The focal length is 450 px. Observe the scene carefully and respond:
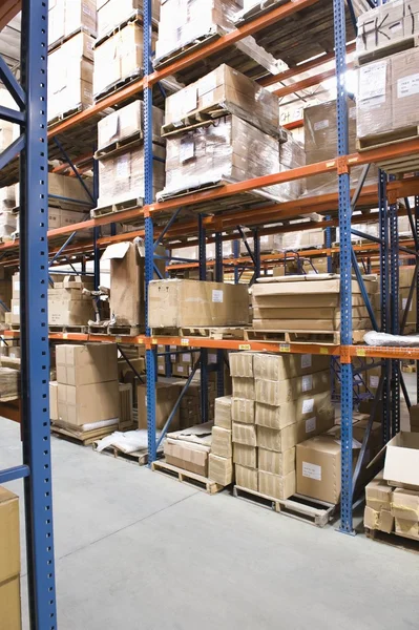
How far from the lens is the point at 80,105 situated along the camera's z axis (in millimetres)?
6629

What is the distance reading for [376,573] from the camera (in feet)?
10.8

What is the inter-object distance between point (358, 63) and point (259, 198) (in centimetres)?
185

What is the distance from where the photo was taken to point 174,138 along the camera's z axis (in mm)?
5258

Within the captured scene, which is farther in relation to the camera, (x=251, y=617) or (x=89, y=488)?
(x=89, y=488)

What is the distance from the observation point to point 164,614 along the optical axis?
2.88m

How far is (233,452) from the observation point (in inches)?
188

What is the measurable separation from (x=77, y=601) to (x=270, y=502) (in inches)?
83.7

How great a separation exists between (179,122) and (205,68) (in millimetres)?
1003

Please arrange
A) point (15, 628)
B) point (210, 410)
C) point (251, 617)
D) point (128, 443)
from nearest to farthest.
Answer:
point (15, 628) → point (251, 617) → point (128, 443) → point (210, 410)

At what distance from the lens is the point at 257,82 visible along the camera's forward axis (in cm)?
580

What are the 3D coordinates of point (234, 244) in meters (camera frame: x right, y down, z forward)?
(0.59, -1.66, 10.43)

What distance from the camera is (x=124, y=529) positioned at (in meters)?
4.05

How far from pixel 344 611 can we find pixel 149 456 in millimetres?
3321

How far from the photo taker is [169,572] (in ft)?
11.0

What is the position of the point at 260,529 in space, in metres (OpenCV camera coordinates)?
(0.46, 1.94, 4.02)

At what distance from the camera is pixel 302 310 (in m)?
4.25

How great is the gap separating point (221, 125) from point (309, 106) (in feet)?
3.66

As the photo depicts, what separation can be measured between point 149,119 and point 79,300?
3.11 m

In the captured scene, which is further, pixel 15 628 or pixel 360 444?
pixel 360 444

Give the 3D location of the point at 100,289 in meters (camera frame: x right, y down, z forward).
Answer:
(-1.69, -0.40, 6.90)

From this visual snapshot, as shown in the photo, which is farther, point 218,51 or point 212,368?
point 212,368

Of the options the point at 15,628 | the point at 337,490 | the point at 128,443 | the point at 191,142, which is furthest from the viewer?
the point at 128,443
